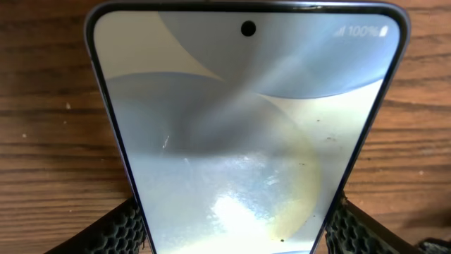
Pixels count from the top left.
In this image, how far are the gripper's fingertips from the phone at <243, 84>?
About 2.2 in.
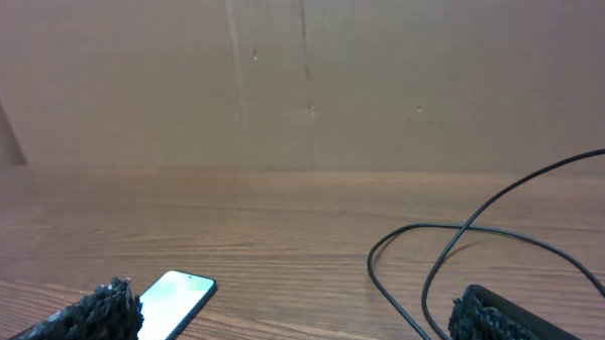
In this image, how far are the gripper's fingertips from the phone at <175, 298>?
About 12.2 in.
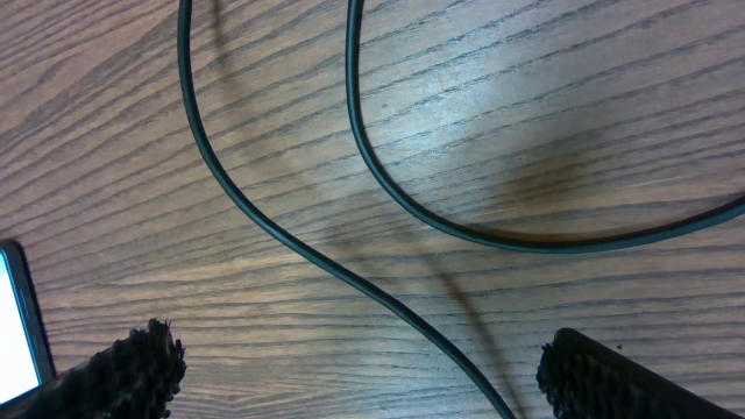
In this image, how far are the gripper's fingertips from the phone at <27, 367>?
About 10.1 in.
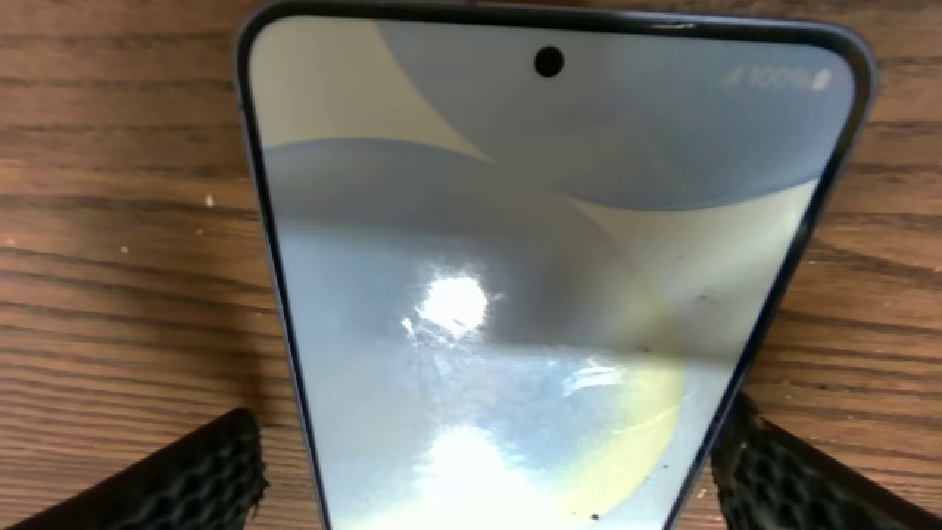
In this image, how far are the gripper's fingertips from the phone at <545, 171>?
About 2.2 in.
